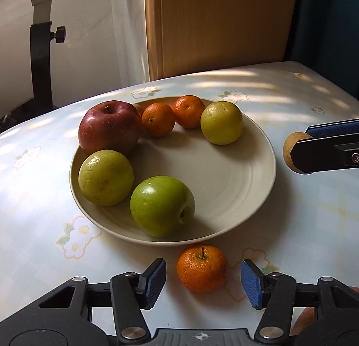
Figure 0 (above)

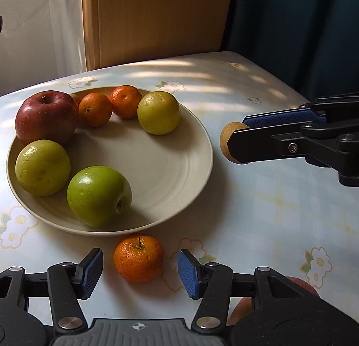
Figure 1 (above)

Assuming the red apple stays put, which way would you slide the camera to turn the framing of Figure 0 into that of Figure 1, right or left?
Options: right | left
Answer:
right
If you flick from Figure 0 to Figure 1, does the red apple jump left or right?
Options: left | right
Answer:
left
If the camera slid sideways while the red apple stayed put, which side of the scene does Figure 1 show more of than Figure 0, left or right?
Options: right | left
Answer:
right
